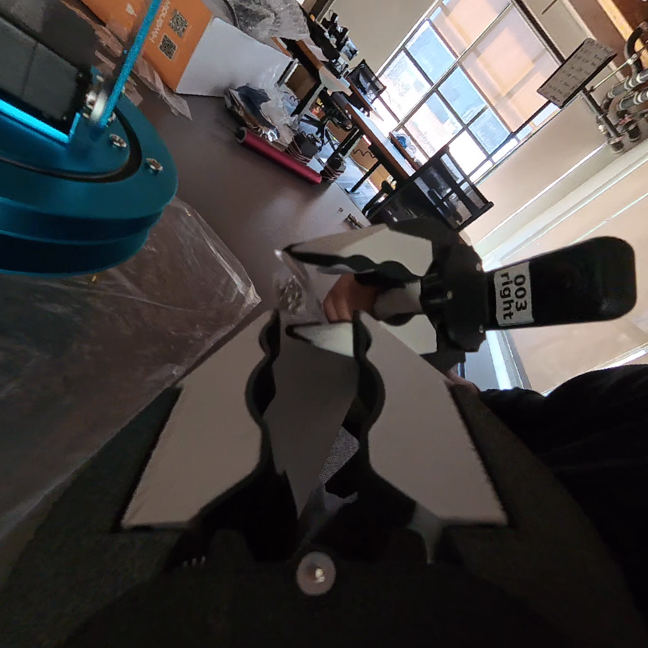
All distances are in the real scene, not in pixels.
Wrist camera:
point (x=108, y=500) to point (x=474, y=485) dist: 7.0 centimeters
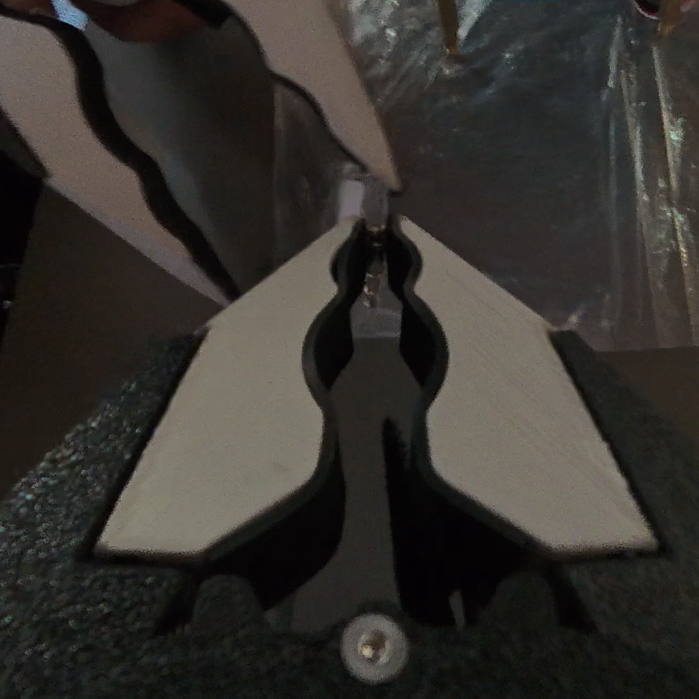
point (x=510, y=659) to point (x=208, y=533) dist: 3.4 centimeters
